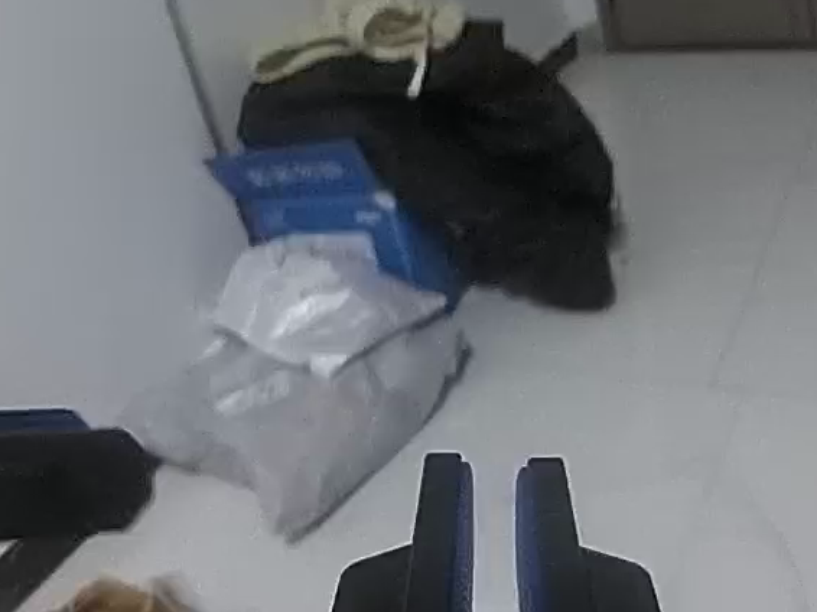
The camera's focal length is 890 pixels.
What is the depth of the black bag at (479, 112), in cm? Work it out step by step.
Actual span ≈ 27.9 cm
Opposite edges: (416, 217), (515, 54)
Apparent span = √((515 − 416)² + (217 − 54)²) = 191 px
Distance = focal length × actual span ÷ apparent span = 890 × 27.9 ÷ 191 = 130.0 cm
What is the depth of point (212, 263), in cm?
136.1
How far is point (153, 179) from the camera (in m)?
1.25
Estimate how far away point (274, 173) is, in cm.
129.6
